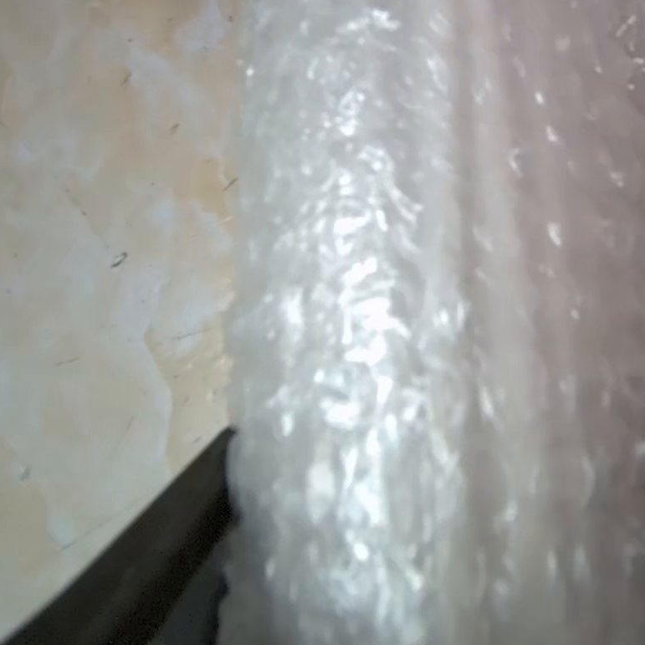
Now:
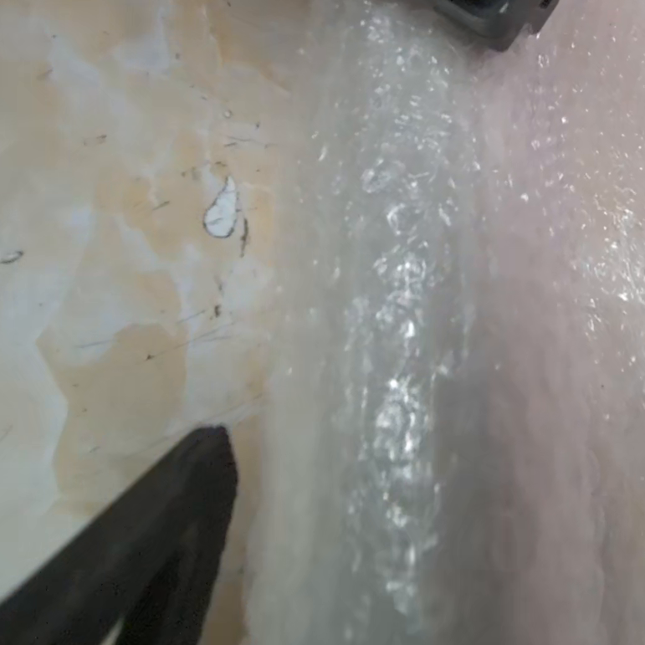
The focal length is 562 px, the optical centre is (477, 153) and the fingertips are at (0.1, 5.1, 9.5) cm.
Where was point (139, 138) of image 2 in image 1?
[205, 118]
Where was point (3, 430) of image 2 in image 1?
[128, 419]
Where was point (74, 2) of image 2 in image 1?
out of view
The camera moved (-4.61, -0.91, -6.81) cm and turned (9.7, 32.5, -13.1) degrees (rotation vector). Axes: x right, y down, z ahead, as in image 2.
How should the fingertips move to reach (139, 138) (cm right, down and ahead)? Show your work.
Same point in image 1: (205, 118)
Lens distortion: small
With the camera's turn undone = (205, 118) rotated by (-9.7, -32.5, 13.1) degrees = (-403, 68)
Parallax in x = -403 - 139 = -542 px
Pixels from centre = -403 - 477 = -880 px
Depth = (focal length · move right - pixels from centre · move ahead) / parallax = (562 · (-4.61) - (-880) · (-6.81)) / (-542) = (-2590.82 - 5992.8) / (-542) = -8583.62 / (-542) = 15.8 cm
Right of the camera = (x - centre x) · depth / focal length = (139 - 477) · 15.8 / 562 = -9.5 cm
Down from the camera = (y - centre y) · depth / focal length = (138 - 153) · 15.8 / 562 = -0.4 cm
From the fingertips = (right, down, depth) - fingertips = (-9.5, -0.4, 15.8) - (0.1, 5.1, 9.5) = (-9.6, -5.5, 6.3) cm
Is that point where the fingertips would close? no
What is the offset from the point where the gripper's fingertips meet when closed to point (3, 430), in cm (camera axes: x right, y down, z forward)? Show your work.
Same point in image 1: (128, 419)
Lens distortion: small
With the camera's turn undone = (128, 419) rotated by (-9.7, -32.5, 13.1) degrees = (-1086, 688)
Parallax in x = -1086 - 3 = -1089 px
Pixels from centre = -1086 - 477 = -1563 px
Depth = (focal length · move right - pixels from centre · move ahead) / parallax = (562 · (-4.61) - (-1563) · (-6.81)) / (-1089) = (-2590.82 - 10644.03) / (-1089) = -13234.85 / (-1089) = 12.2 cm
Right of the camera ≈ -10.3 cm
Down from the camera ≈ 5.6 cm
From the fingertips = (right, down, depth) - fingertips = (-10.3, 5.6, 12.2) - (0.1, 5.1, 9.5) = (-10.4, 0.5, 2.7) cm
Is that point where the fingertips would close? no
